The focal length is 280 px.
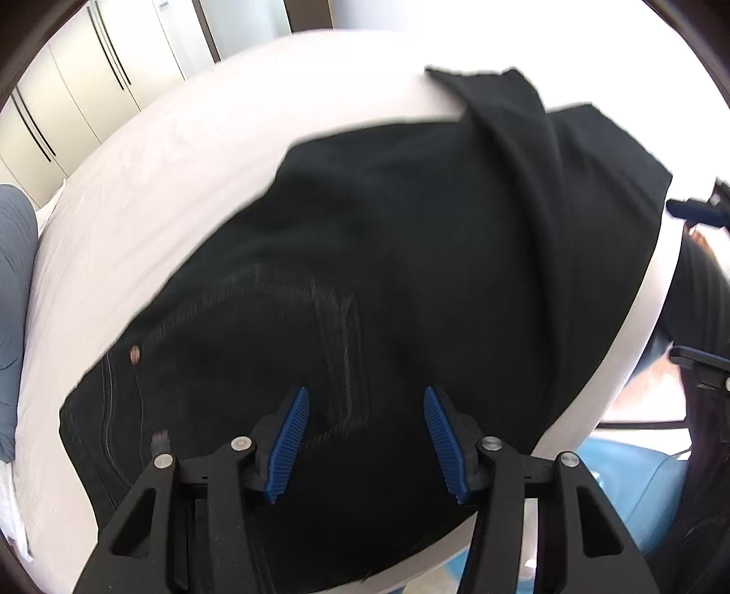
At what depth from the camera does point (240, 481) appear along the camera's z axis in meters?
0.063

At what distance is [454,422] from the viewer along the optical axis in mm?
95

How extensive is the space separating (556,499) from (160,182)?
0.452 metres

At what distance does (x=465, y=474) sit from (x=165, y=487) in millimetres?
87

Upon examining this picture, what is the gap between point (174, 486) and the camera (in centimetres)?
5.6

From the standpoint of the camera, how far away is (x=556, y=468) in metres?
0.065

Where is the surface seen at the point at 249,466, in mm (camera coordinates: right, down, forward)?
(-36, 47, 73)

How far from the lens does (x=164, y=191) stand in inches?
10.15

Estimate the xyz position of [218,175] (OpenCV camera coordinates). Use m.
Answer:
(-0.153, -0.144, 0.240)

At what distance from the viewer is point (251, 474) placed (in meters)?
0.070

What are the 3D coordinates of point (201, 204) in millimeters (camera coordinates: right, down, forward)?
(-157, -105, 224)

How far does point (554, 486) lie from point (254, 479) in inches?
3.57

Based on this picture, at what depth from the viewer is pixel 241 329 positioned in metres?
0.173

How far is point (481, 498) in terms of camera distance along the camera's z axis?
2.50 inches

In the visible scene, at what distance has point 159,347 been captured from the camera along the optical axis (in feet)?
0.579
